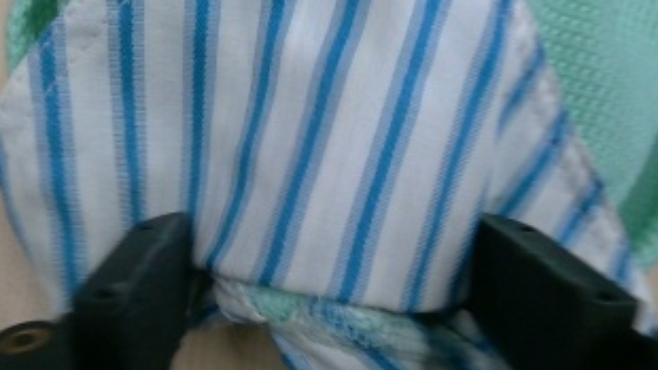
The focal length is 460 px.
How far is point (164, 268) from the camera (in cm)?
7.5
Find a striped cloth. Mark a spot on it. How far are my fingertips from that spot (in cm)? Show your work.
Where the fingertips would meet: at (328, 247), depth: about 11.4 cm
Striped cloth: at (313, 103), depth: about 7.9 cm
Forward = object depth - fingertip depth = 7.9 - 11.4 = -3.5 cm
Right of the fingertips: about -0.5 cm
Down from the fingertips: about -2.7 cm
Total distance = sqrt(forward^2 + right^2 + down^2) = sqrt((-3.5)^2 + (-0.5)^2 + (-2.7)^2) = 4.4 cm
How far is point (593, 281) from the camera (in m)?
0.07
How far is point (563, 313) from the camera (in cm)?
6.5
